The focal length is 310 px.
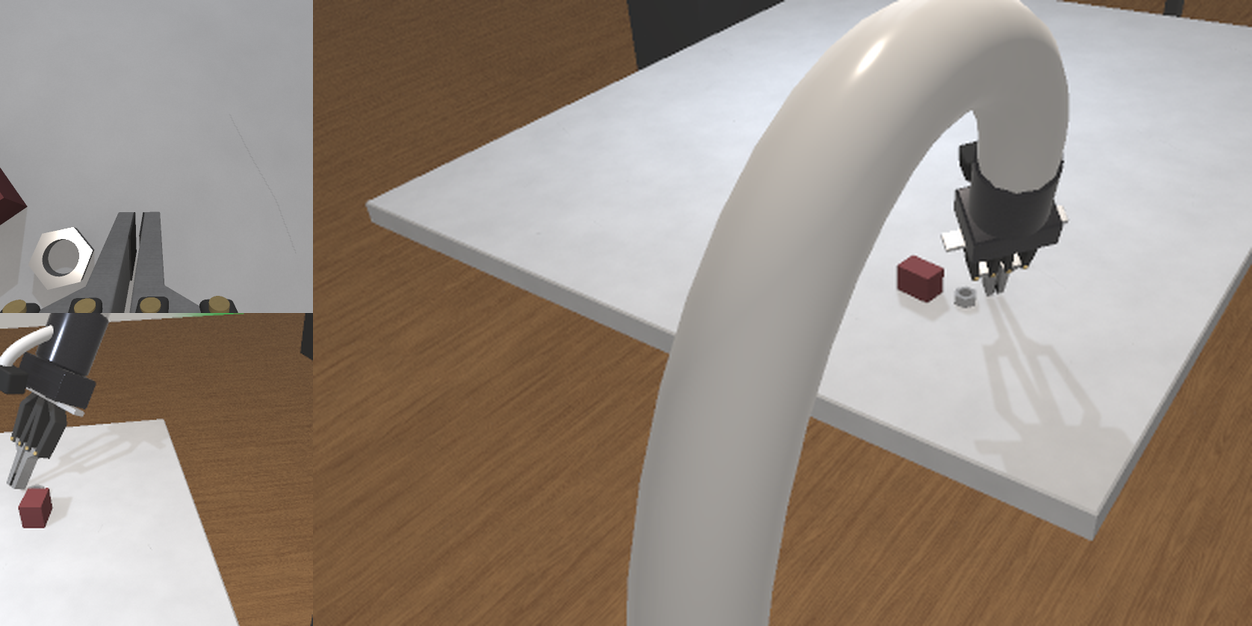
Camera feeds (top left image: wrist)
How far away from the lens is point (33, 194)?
0.425 ft

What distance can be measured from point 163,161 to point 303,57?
100 mm

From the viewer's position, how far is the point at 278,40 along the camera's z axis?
0.165 m

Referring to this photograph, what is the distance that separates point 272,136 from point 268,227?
0.044 metres

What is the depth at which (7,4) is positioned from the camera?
0.494ft

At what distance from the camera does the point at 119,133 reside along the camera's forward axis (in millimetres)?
140

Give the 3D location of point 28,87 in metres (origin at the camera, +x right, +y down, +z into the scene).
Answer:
(-0.058, -0.031, 0.141)

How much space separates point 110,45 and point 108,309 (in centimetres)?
12.0

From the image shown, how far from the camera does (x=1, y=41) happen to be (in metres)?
0.145

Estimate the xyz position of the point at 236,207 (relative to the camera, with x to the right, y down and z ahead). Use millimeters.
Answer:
(36, 23, 138)

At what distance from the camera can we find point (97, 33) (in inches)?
6.00

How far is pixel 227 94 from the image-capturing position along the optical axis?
0.152 metres

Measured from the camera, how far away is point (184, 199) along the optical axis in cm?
13.6

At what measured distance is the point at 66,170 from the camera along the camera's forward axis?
13.3 cm

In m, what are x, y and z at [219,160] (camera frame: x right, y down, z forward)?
(0.029, 0.002, 0.143)
